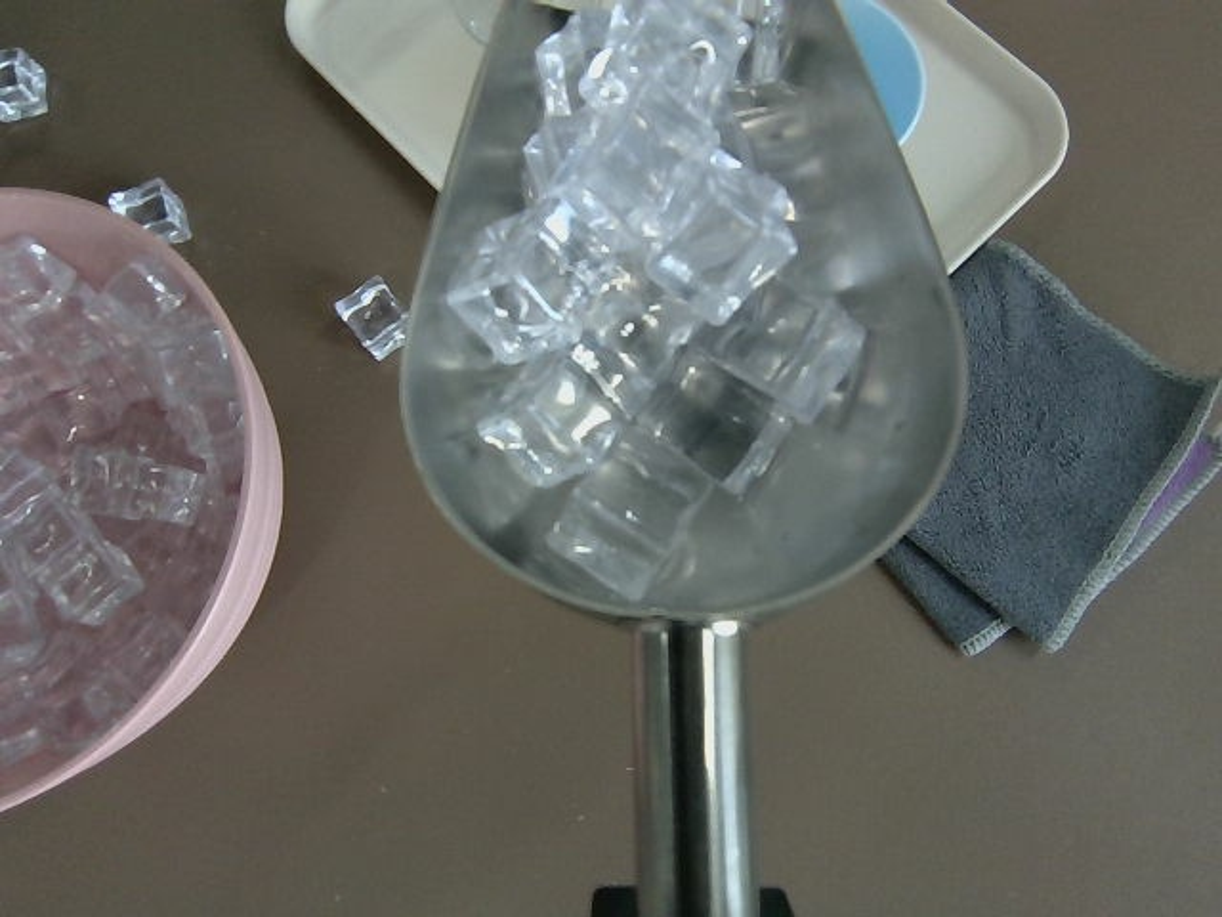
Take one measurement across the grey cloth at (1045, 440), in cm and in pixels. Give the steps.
Physical size ≈ 14.5 cm
Edges: (931, 622), (1115, 329)
Size in pixels = √((1115 - 931)² + (622 - 329)²) = 346 px
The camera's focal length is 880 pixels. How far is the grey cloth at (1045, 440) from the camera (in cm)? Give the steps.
Depth = focal length · physical size / size in pixels = 880 · 14.5 / 346 = 36.9 cm
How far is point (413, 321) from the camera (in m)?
0.16
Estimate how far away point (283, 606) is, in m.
0.35
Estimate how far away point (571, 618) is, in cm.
34.6
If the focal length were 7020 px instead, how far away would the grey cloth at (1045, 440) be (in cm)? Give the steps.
Depth = focal length · physical size / size in pixels = 7020 · 14.5 / 346 = 294.2 cm
